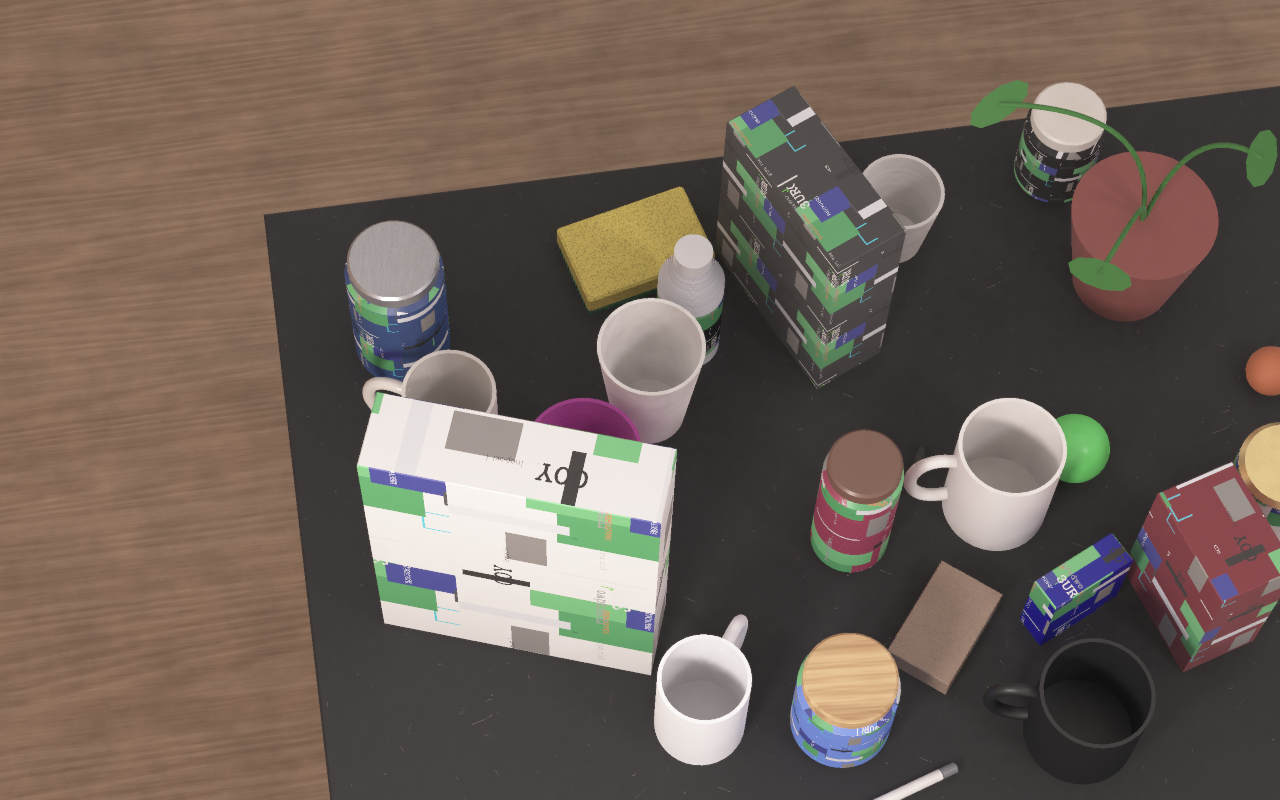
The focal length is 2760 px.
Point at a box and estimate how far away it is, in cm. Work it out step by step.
Location: (1075, 589)
Edges: (1023, 622), (1129, 555)
Apparent size = √((1129 − 1023)² + (622 − 555)²) = 125 px
Real size ≈ 10.0 cm
Distance = focal length × real size / apparent size = 2760 × 10.0 / 125 = 220.8 cm
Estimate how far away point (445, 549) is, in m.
1.972
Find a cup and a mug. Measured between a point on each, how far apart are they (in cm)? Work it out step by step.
Cup: pixel (651, 363), depth ≈ 220.6 cm
Mug: pixel (703, 696), depth ≈ 211.0 cm
Offset across the image ≈ 25.8 cm
Depth offset = 220.6 − 211.0 = 9.6 cm
Total distance = √(offset across the image² + depth offset²) = √(25.8² + 9.6²) = 27.5 cm
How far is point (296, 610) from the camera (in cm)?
289.8
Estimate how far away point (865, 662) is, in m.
2.022
